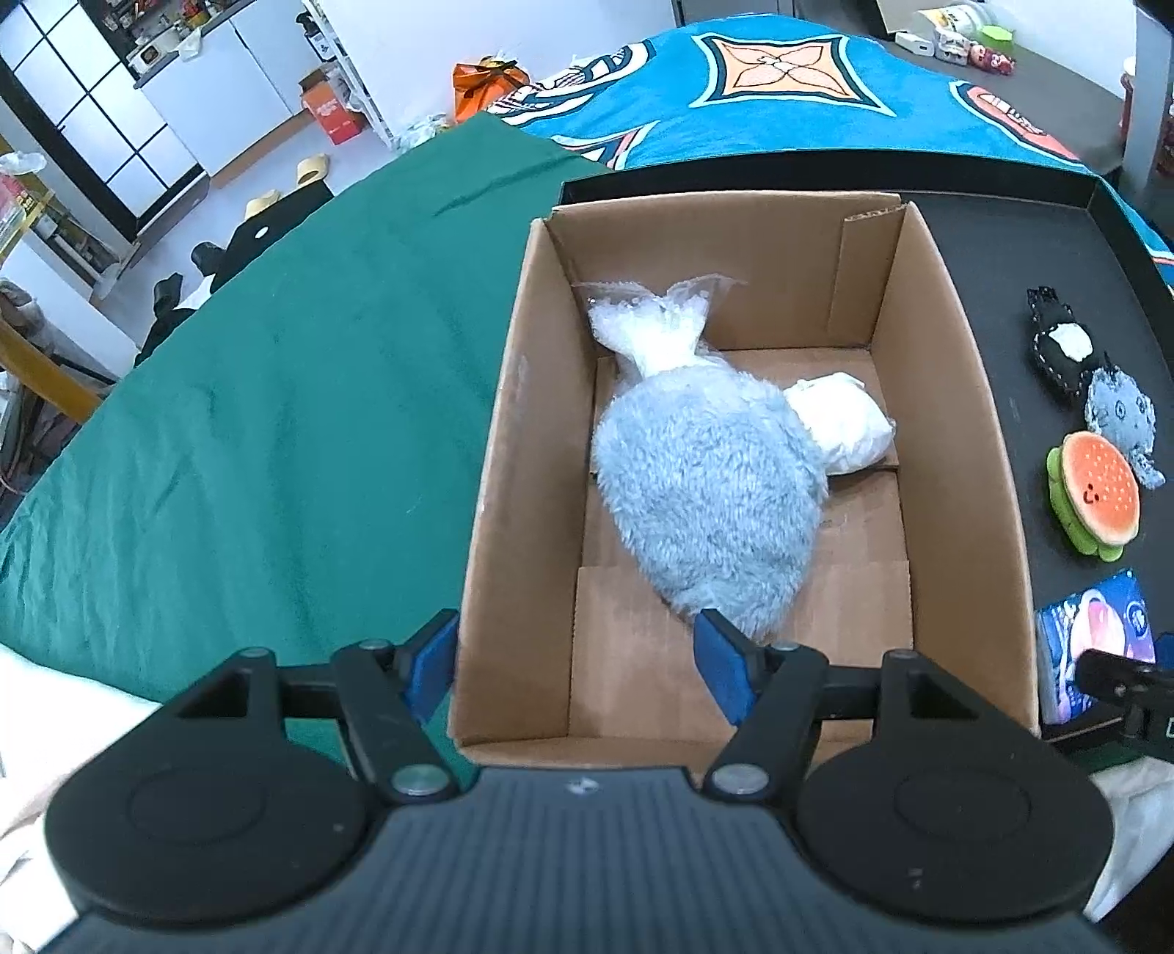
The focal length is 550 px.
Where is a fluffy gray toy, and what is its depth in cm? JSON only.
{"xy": [706, 465], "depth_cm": 15.7}
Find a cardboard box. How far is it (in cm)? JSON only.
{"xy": [577, 664], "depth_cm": 21.0}
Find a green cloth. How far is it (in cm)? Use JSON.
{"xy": [275, 485], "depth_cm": 32.2}
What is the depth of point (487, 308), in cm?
33.2
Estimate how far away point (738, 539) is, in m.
0.157
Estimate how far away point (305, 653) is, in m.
0.262
